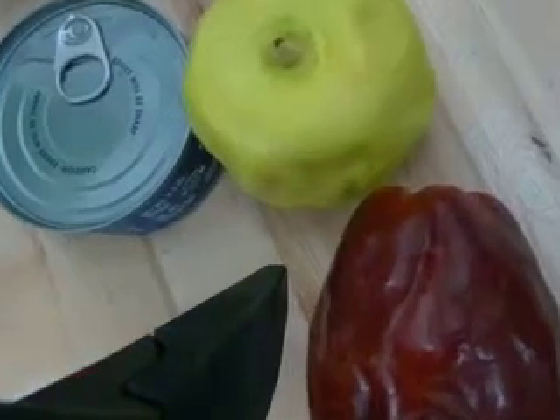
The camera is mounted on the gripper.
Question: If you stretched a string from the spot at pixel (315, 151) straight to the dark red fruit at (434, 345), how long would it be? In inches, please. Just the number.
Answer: 2.4

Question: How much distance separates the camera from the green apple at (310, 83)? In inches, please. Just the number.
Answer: 5.9

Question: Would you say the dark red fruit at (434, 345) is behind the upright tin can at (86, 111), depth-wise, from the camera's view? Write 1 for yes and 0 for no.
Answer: 0

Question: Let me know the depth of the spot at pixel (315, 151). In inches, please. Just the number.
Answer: 6.0

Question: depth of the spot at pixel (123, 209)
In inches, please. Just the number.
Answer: 7.9

